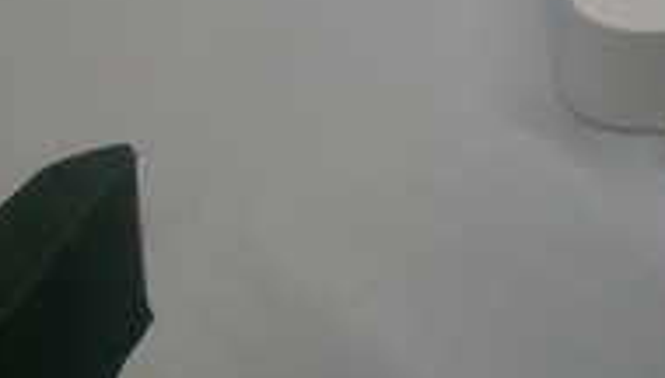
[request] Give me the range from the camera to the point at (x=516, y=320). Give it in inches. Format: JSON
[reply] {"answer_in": 6.2}
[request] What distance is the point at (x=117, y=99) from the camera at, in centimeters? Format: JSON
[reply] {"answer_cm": 22.1}
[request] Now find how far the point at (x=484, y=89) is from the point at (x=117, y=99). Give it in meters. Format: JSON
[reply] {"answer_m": 0.105}
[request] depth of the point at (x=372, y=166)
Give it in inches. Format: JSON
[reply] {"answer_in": 7.5}
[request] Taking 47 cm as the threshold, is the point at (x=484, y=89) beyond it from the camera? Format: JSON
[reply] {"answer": false}
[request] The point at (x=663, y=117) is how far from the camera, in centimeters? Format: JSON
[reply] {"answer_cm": 17.5}
